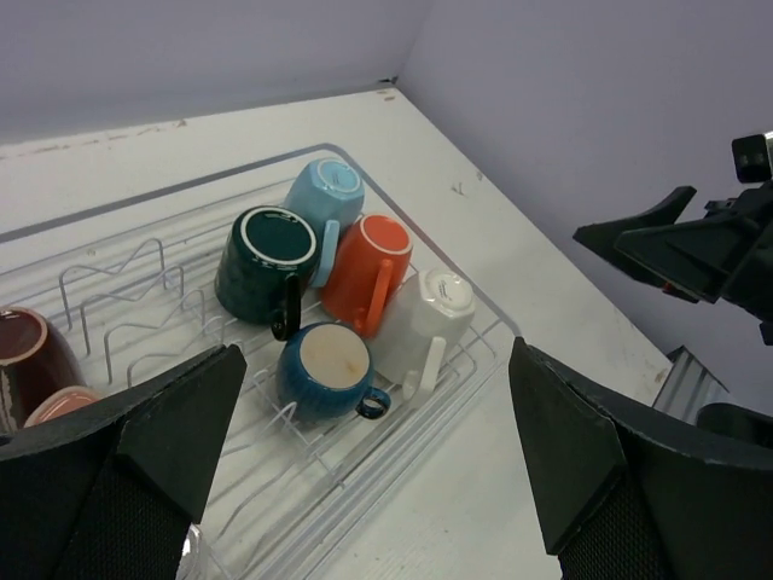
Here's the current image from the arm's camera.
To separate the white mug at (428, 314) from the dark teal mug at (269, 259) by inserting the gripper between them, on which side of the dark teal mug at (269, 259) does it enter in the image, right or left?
right

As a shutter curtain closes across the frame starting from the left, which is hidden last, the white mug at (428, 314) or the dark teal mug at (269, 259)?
the white mug

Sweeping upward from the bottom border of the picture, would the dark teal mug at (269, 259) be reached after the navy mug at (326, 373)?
yes

